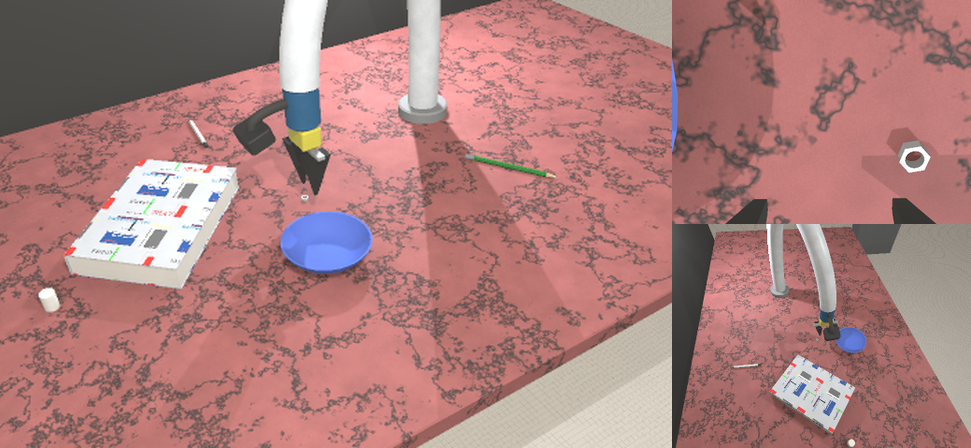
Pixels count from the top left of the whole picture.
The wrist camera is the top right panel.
- What's the depth of the spot at pixel [920, 109] in this frame?
- ~15.2 centimeters.
- Not the pixel distance, the real one: how far is the nut near [917, 163] from the spot at pixel [891, 115]?
- ~2.1 centimeters.
- Between the spot at pixel [899, 15] and the spot at pixel [699, 165], which is further from where the shot was taken?
- The spot at pixel [699, 165].
- Please report the distance between the lens and the spot at pixel [746, 189].
- ~16.8 centimeters.
- What distance is the nut near [917, 163] from the camera at?
- ~15.8 centimeters.
- Let me know the depth of the spot at pixel [953, 85].
- ~14.9 centimeters.
